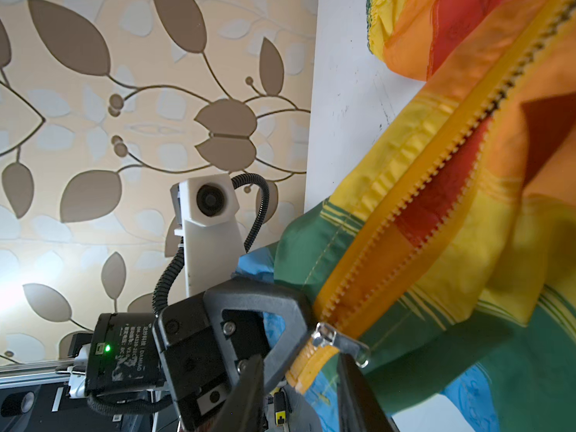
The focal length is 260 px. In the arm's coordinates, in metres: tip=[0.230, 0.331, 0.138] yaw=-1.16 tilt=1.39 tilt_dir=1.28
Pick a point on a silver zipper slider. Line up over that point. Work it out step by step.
Silver zipper slider: pixel (326, 336)
Where the gripper would land: (557, 345)
Error right in the image ≈ -0.017 m
Error up in the image ≈ 0.006 m
Image right, in the arm's axes = (cos(yaw), sin(yaw)) = (cos(-1.16), sin(-1.16)) = (0.399, -0.917)
Image up, in the arm's axes = (-sin(yaw), cos(yaw)) = (0.917, 0.399)
Move = error right × image right + error up × image up = -0.017 × (0.399, -0.917) + 0.006 × (0.917, 0.399) = (-0.001, 0.018) m
New position = tip + move = (0.230, 0.331) + (-0.001, 0.018) = (0.229, 0.349) m
Distance to move = √((-0.001)² + 0.018²) = 0.018 m
Already lined up (within 0.02 m)? 0.018 < 0.02, so yes
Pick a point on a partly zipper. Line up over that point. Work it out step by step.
Partly zipper: pixel (483, 101)
Where the gripper would land: (557, 345)
Error right in the image ≈ 0.035 m (as if seen from straight overhead; perspective puts the point's pixel left of the landing spot)
Error up in the image ≈ 0.090 m
Image right, in the arm's axes = (cos(yaw), sin(yaw)) = (cos(-1.16), sin(-1.16)) = (0.399, -0.917)
Image up, in the arm's axes = (-sin(yaw), cos(yaw)) = (0.917, 0.399)
Move = error right × image right + error up × image up = 0.035 × (0.399, -0.917) + 0.090 × (0.917, 0.399) = (0.096, 0.004) m
New position = tip + move = (0.230, 0.331) + (0.096, 0.004) = (0.326, 0.335) m
Distance to move = √(0.096² + 0.004²) = 0.096 m
Already lined up (within 0.02 m)? 0.096 ≥ 0.02, so no
